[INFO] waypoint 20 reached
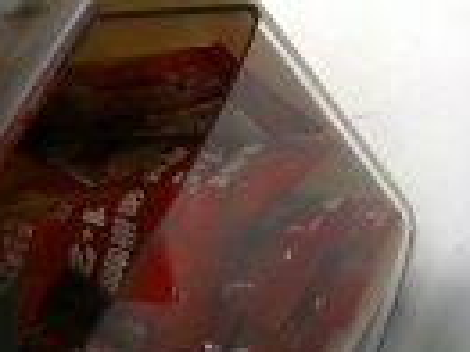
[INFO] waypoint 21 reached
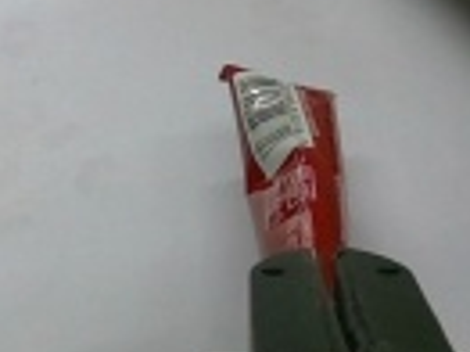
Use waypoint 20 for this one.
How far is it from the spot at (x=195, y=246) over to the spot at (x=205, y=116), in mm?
21 mm
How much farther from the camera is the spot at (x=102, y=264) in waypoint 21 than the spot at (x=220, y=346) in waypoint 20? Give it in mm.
47 mm
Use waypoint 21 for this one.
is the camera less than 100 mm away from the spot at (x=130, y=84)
No
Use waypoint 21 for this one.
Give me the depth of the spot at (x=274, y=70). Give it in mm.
218 mm
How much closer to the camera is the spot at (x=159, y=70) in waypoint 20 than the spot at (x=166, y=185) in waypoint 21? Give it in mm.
57 mm
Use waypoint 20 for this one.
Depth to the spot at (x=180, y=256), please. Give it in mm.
124 mm
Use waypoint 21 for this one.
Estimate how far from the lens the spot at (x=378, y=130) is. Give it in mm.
197 mm
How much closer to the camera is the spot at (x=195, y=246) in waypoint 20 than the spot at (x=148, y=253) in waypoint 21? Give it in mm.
50 mm
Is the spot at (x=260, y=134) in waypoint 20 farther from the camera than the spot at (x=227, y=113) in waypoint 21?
No
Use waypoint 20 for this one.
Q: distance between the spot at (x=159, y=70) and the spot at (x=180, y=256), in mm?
32 mm
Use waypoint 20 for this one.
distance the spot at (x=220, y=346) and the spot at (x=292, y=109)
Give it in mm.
42 mm
